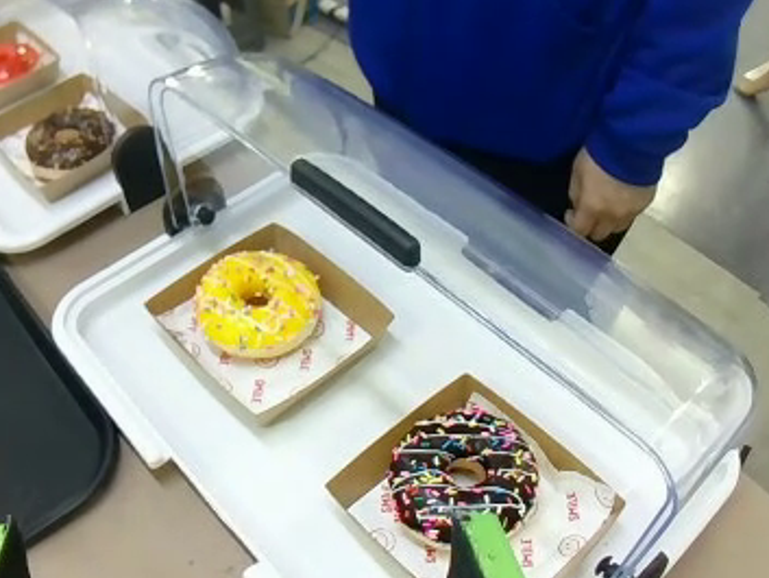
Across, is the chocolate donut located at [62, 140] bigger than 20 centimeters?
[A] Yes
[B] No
[B]

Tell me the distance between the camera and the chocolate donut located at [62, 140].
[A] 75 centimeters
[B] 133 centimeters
[A]

